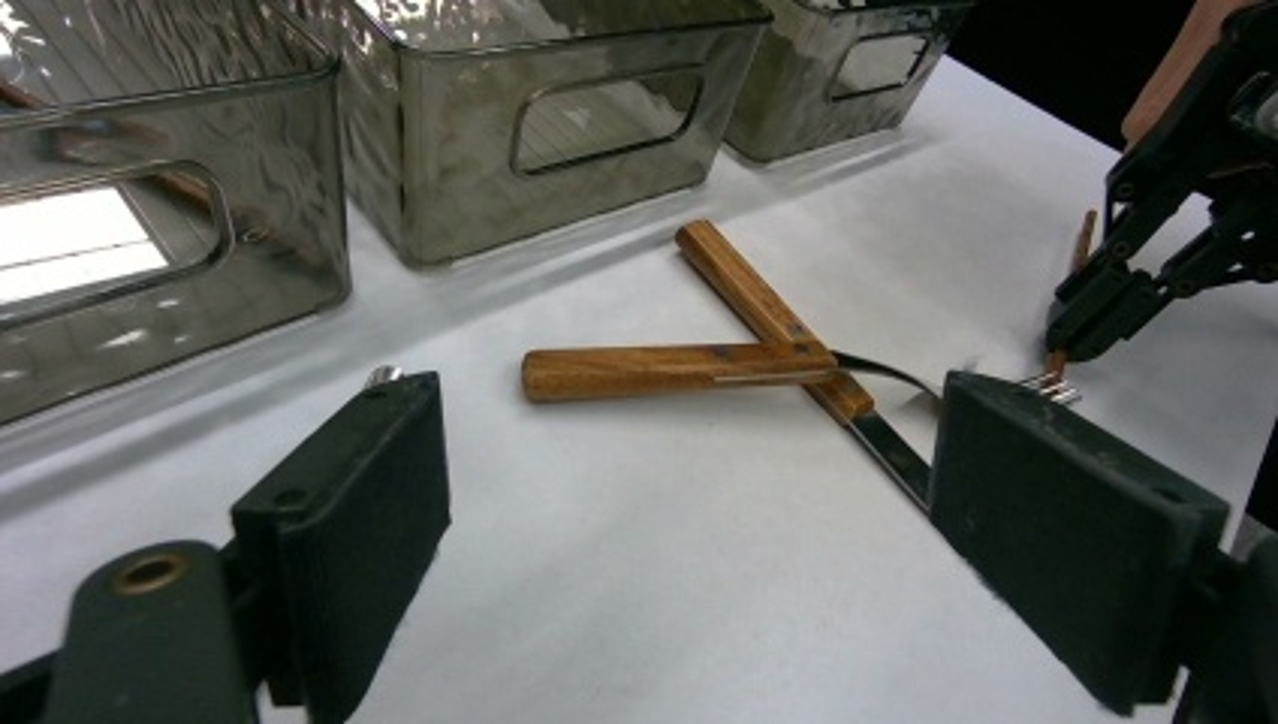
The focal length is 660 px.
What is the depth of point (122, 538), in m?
0.15
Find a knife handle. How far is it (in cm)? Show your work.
Location: (601, 372)
Endpoints: (522, 377), (832, 361)
Size in the image = sqrt((832 - 522)^2 + (377 - 361)^2) = 310 px
Physical size ≈ 10.1 cm
Depth = focal length * physical size / size in the image = 660 * 10.1 / 310 = 21.5 cm
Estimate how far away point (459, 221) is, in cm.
21.5
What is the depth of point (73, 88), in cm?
24.0
